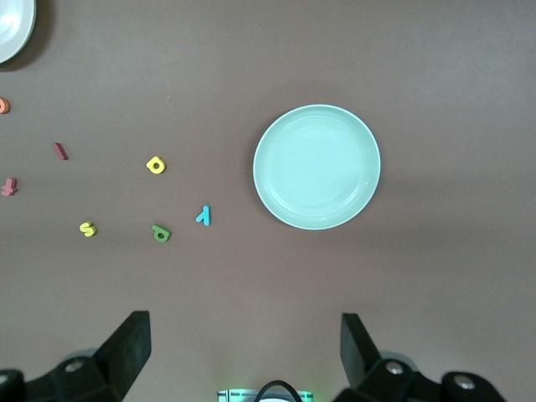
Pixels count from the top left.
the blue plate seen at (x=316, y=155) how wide 19.8 cm
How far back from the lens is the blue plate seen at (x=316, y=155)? 52.1 cm
